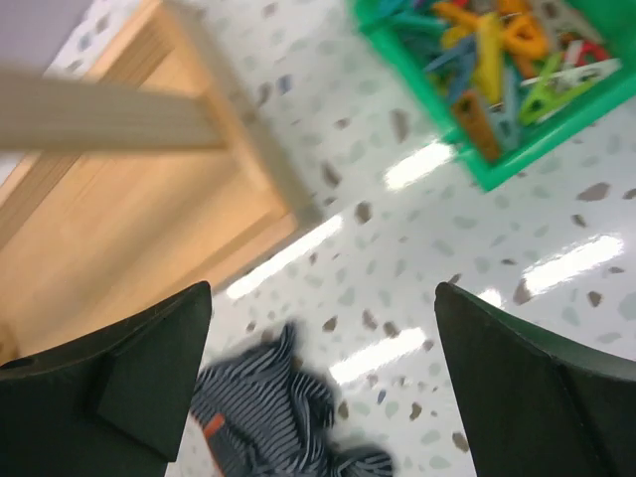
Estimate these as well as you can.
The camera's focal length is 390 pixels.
<question>If an object sitting exactly at the photo's centre swapped places with the green bin near (612, 17), which way would the green bin near (612, 17) move, right or left?</question>
<answer>Left.</answer>
<question>With pixel columns counted from the left edge, is the green bin near (612, 17)'s column minus the centre column negative or positive?</question>
<answer>Positive.</answer>
